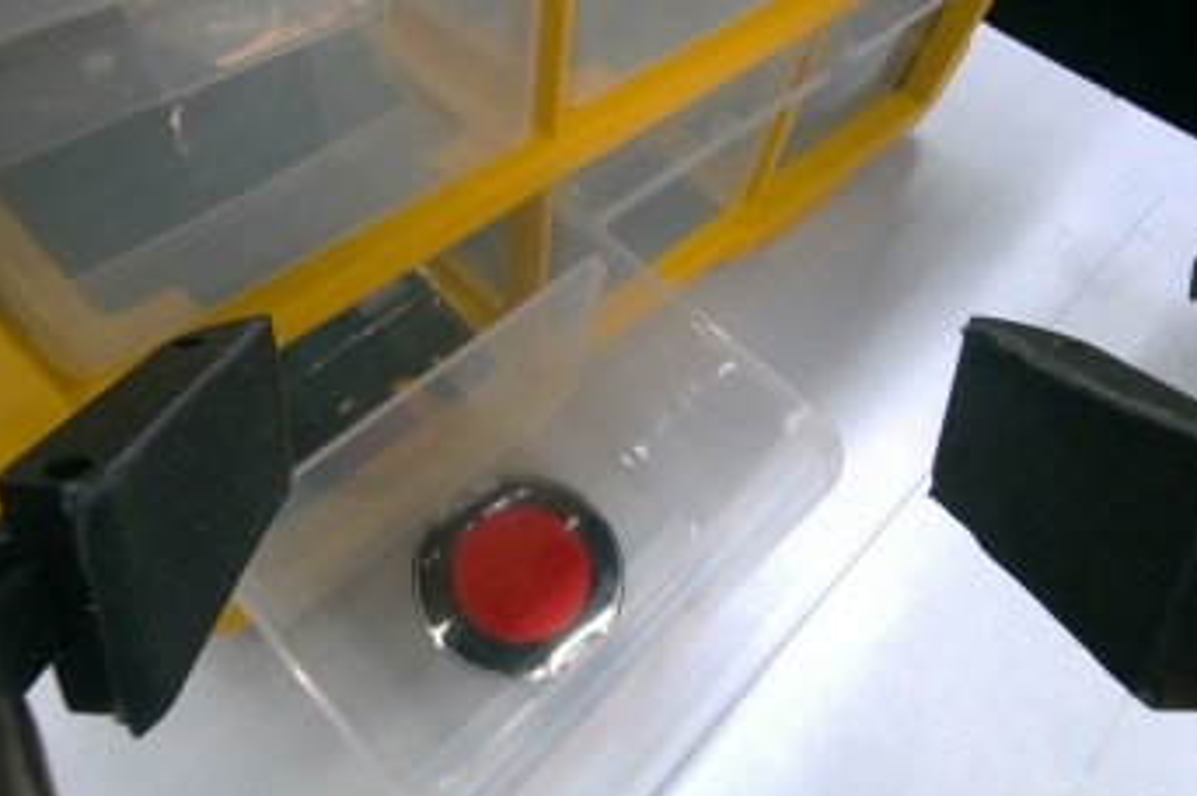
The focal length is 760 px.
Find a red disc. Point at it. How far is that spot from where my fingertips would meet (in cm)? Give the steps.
Where the fingertips would meet: at (599, 386), depth ≈ 10.8 cm
Red disc: at (521, 563), depth ≈ 22.1 cm
Ahead = object depth − fingertip depth = 22.1 − 10.8 = 11.3 cm
Right of the fingertips ≈ -1.8 cm
Down from the fingertips ≈ 4.7 cm
Straight-line distance = √(ahead² + right² + down²) = √(11.3² + (-1.8)² + 4.7²) = 12.4 cm
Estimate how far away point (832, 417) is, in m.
0.296
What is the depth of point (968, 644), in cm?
25.5
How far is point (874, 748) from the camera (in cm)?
23.6
